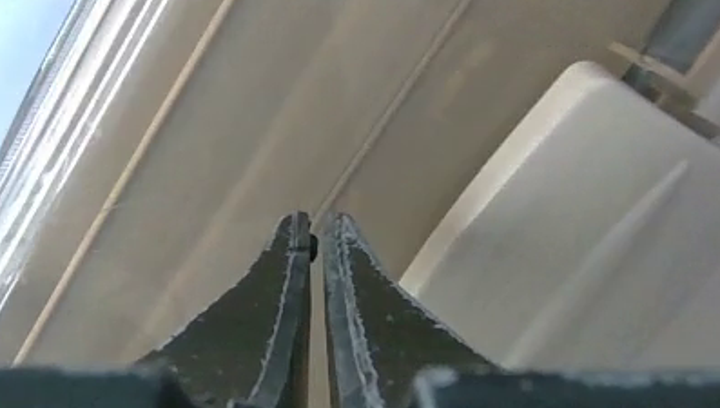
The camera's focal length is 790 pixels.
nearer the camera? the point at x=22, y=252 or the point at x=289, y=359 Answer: the point at x=289, y=359
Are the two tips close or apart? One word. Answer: Close
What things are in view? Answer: Dark gripper fingers, beige panels, a pale rounded piece, a shiny clear edge
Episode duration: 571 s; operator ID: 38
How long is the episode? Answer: The episode lasts 571 seconds.
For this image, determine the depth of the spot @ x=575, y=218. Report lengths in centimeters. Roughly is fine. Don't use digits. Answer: fifteen centimetres
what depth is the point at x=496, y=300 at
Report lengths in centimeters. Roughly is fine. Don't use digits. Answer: sixteen centimetres
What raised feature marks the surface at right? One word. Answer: Ridge
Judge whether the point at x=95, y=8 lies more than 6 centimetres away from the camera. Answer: yes
